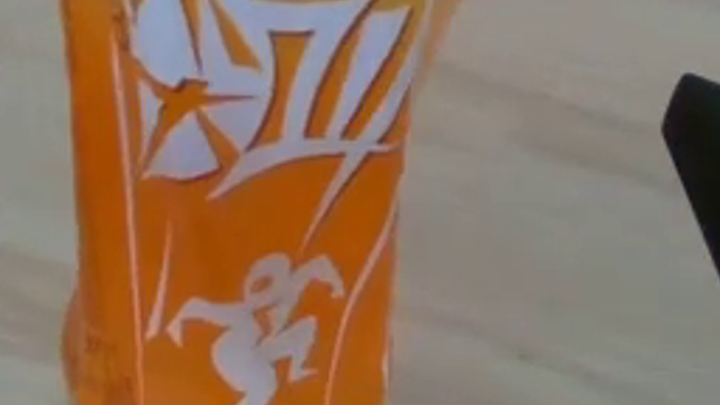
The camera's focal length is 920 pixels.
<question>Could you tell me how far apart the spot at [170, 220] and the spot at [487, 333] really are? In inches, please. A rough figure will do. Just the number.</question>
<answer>6</answer>
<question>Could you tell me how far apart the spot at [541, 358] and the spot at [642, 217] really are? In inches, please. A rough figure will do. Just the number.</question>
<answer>3</answer>
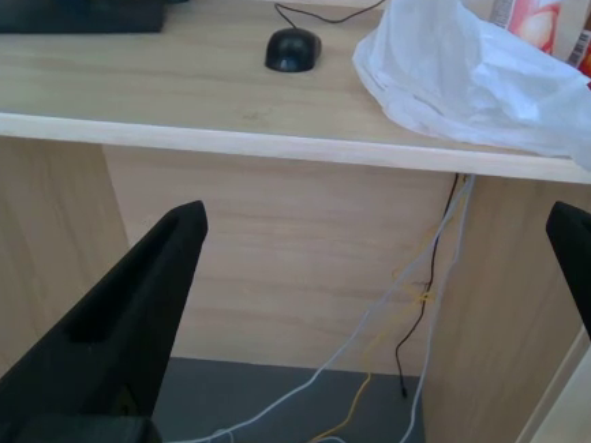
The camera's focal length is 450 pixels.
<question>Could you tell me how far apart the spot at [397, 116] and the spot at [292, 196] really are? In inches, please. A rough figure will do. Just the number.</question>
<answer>24</answer>
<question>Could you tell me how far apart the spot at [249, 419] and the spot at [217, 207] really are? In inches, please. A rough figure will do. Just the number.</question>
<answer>24</answer>
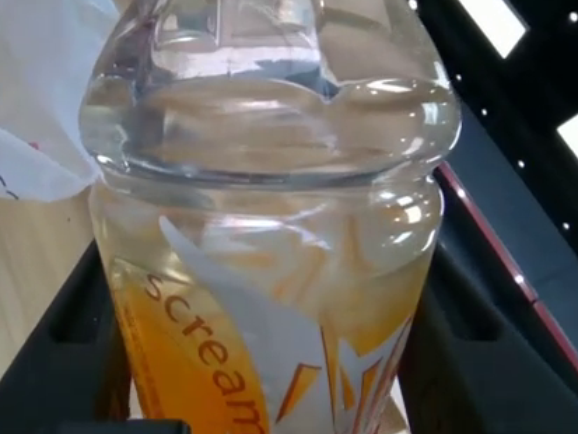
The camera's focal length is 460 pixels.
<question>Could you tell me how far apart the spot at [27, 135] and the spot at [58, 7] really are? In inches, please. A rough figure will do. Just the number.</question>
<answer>3</answer>
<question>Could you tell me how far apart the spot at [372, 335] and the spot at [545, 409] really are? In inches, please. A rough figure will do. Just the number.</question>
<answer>1</answer>
